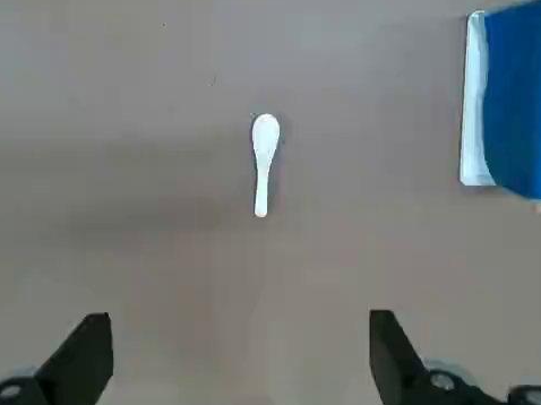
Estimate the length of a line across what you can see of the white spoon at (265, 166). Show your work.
Actual size ≈ 14.3 cm
Opposite edges: (265, 114), (265, 215)
Size in pixels = 215 - 114 = 101 px
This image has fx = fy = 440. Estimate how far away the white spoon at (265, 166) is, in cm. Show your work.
Distance from the camera = focal length * actual size / size in pixels = 440 * 14.3 / 101 = 62.3 cm
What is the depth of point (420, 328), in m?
0.673
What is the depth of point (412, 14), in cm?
58.3
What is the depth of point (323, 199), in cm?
63.1
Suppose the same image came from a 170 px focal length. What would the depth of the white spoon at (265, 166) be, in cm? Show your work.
Distance from the camera = focal length * actual size / size in pixels = 170 * 14.3 / 101 = 24.1 cm
